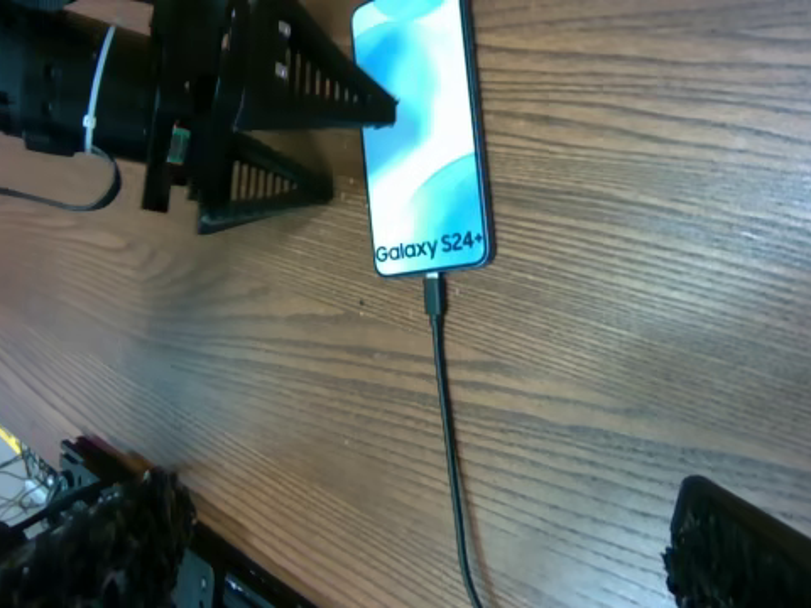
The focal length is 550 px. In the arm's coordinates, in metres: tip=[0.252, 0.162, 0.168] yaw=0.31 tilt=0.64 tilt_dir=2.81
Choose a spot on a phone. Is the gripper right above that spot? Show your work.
Phone: at (413, 34)
Spot straight below the gripper: (641, 358)
Offset right in the picture ~ -0.120 m
Offset up in the picture ~ 0.166 m
Picture right, in the arm's axes = (cos(yaw), sin(yaw)) = (cos(0.31), sin(0.31)) = (0.952, 0.305)
Picture up, in the arm's axes = (-sin(yaw), cos(yaw)) = (-0.305, 0.952)
Move = offset right * picture right + offset up * picture up = -0.120 * (0.952, 0.305) + 0.166 * (-0.305, 0.952) = (-0.165, 0.121) m
Goal = tip + move = (0.252, 0.162) + (-0.165, 0.121) = (0.087, 0.283) m
Distance to move = sqrt((-0.165)**2 + 0.121**2) = 0.205 m
Lined up (within 0.02 m)? 0.205 >= 0.02, so no
